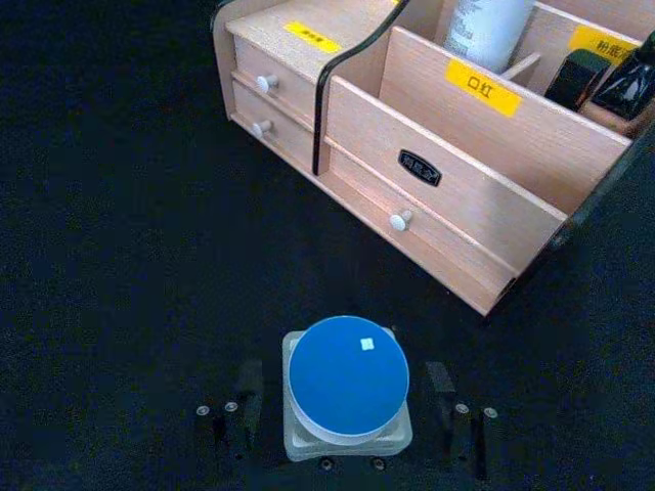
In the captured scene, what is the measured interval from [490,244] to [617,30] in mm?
182

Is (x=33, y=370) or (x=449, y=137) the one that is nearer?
(x=33, y=370)

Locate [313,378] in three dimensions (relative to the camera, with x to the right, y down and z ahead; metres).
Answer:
(-0.005, 0.055, 0.167)

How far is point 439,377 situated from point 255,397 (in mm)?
68

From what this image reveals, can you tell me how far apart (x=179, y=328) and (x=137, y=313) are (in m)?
0.029

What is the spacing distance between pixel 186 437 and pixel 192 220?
5.78 inches

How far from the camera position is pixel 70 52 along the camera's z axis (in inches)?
16.13

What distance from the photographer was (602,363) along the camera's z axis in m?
0.245

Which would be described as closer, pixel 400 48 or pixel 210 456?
pixel 210 456

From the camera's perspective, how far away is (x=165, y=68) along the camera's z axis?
0.404 m

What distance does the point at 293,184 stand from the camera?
1.042ft

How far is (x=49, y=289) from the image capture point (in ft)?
0.838

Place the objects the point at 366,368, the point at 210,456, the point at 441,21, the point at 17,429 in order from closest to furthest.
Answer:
the point at 210,456
the point at 366,368
the point at 17,429
the point at 441,21

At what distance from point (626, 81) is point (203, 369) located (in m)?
0.277

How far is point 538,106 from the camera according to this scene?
0.732 ft

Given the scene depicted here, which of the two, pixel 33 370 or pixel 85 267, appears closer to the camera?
pixel 33 370

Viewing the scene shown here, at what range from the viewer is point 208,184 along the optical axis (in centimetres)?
31.3

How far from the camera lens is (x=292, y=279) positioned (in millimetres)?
268

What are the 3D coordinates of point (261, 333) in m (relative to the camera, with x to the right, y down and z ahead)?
(-0.038, 0.054, 0.245)

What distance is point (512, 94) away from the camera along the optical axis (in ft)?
0.754

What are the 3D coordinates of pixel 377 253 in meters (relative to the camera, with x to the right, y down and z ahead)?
(0.037, 0.005, 0.284)

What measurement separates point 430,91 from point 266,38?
0.124 m

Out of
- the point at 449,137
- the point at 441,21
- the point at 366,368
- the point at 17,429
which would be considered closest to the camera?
the point at 366,368
